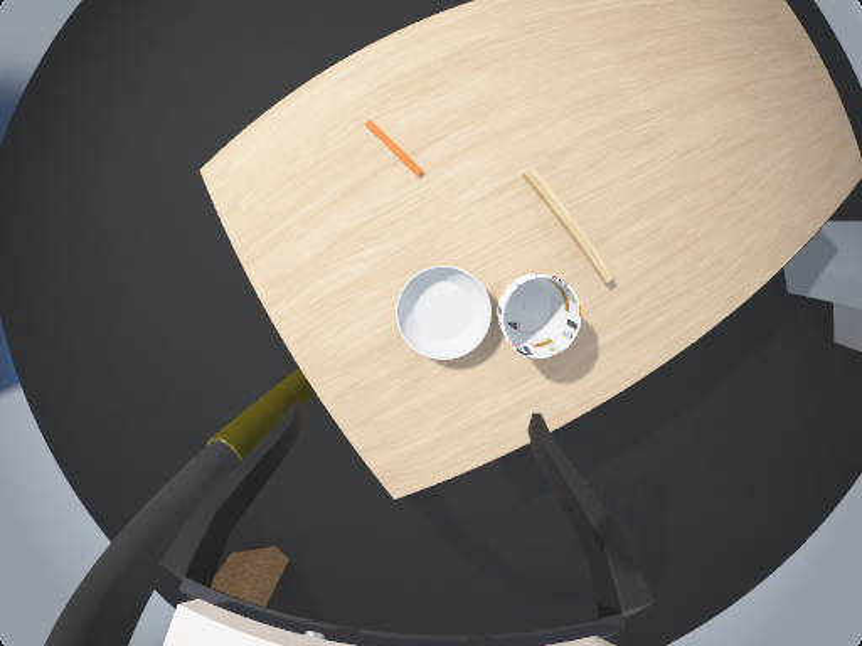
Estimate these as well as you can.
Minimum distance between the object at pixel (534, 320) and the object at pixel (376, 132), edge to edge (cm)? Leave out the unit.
18

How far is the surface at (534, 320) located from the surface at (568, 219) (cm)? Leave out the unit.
14

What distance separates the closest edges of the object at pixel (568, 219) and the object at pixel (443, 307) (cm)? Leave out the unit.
14

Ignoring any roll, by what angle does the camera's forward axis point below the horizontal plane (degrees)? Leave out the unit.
78

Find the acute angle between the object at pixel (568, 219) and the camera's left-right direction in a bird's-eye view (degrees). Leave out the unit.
49

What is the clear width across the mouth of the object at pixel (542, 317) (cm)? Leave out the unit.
9

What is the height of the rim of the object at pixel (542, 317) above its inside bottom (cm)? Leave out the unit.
8

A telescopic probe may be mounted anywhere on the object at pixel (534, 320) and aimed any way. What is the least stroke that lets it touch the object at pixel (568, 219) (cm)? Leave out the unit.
7

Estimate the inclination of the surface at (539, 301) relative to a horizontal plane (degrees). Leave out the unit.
1

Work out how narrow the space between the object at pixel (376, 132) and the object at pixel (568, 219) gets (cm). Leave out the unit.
13

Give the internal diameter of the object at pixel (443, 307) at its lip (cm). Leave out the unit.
12

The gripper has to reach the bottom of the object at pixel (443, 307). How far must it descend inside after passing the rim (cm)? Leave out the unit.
2

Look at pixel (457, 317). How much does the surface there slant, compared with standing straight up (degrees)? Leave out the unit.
90

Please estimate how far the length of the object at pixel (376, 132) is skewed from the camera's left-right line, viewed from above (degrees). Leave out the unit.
48

